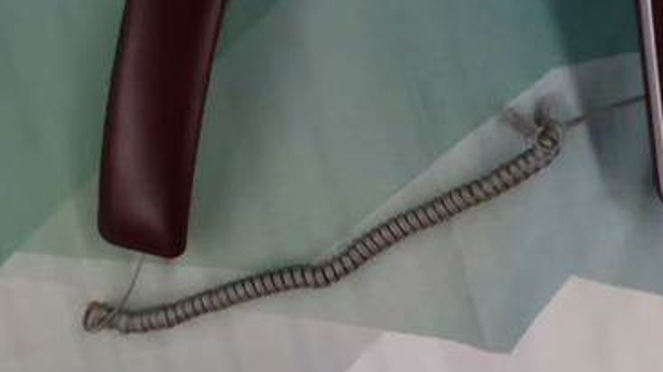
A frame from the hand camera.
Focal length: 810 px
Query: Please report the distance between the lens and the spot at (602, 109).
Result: approx. 41.3 cm
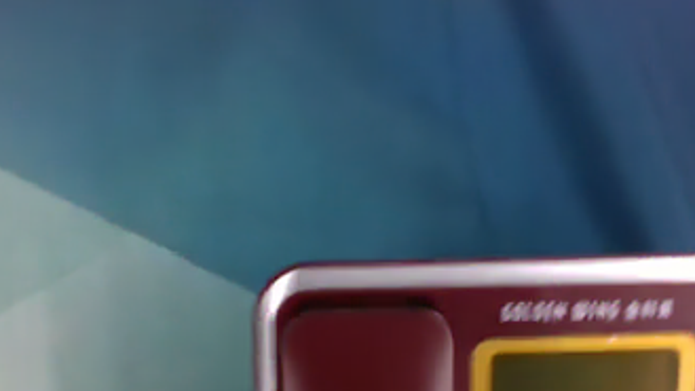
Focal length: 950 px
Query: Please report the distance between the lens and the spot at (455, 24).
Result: approx. 36.9 cm
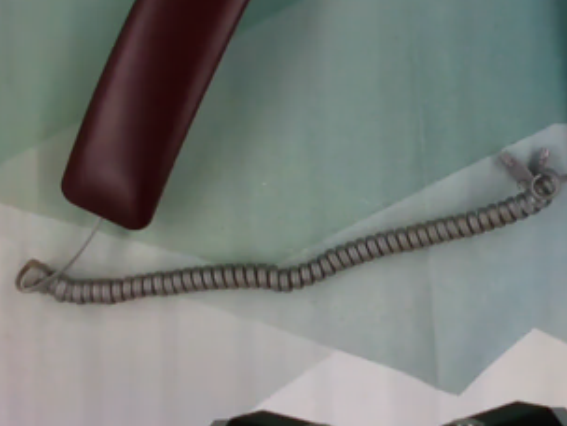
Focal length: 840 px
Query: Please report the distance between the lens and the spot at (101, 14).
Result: approx. 46.0 cm
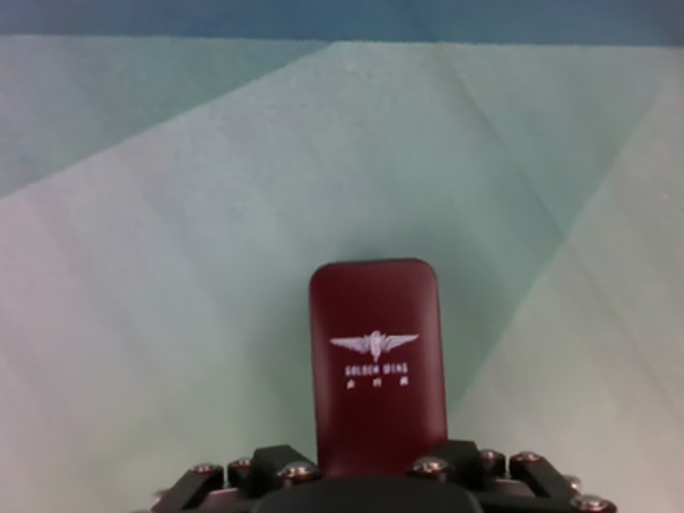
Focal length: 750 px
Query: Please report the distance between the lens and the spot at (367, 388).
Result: approx. 27.1 cm
